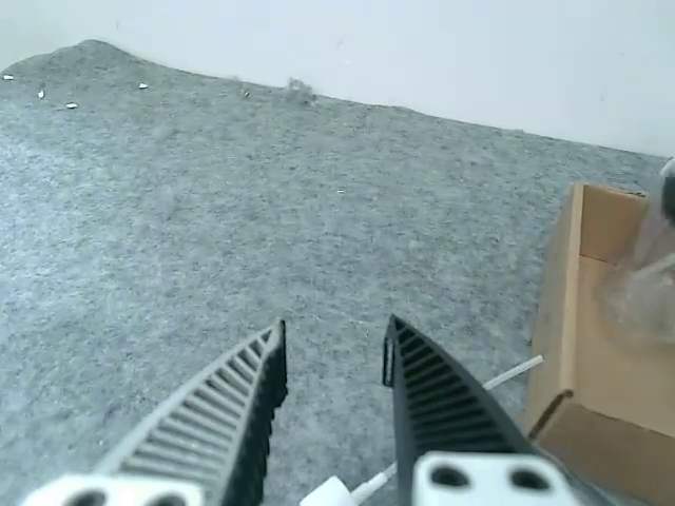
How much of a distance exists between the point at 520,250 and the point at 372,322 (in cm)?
10.0

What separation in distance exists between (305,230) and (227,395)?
7.38 inches

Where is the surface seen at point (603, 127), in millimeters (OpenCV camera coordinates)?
(207, -101, 368)

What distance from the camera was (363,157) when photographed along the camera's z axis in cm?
32.4

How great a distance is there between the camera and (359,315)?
0.791 feet

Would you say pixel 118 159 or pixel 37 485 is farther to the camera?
pixel 118 159

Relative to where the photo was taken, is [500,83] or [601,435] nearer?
[601,435]

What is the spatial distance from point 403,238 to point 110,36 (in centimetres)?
33.9

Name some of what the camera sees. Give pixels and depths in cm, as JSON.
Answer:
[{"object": "carpet", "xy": [157, 210], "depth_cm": 28.9}]

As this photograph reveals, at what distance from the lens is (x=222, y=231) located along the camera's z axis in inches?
10.94

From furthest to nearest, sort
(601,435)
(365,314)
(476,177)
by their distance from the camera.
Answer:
1. (476,177)
2. (365,314)
3. (601,435)

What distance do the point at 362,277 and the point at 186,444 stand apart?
17.8cm

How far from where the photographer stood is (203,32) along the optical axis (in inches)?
16.77

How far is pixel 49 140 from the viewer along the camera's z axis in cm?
33.2

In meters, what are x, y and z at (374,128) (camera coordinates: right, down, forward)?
(0.029, -0.095, 0.346)

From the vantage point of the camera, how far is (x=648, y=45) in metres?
0.378

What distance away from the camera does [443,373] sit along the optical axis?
0.109 meters

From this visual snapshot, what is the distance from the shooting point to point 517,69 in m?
0.407
